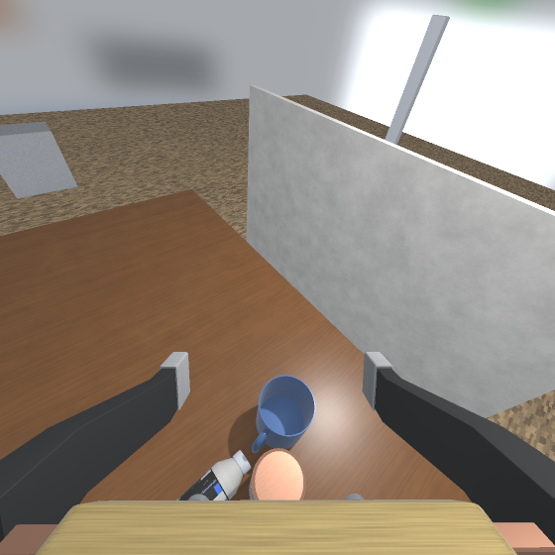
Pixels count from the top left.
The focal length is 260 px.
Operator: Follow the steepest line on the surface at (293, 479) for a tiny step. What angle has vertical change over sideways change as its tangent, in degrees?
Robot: 0 degrees
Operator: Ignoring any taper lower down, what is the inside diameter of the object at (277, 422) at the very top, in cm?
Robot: 8.4 cm
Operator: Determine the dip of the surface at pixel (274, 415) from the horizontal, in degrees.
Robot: 0 degrees
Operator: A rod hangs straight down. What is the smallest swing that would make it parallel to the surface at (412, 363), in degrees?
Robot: 0 degrees
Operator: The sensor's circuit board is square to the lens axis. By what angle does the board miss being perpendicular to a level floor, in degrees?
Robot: 46 degrees
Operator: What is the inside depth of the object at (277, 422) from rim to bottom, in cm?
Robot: 9.1 cm
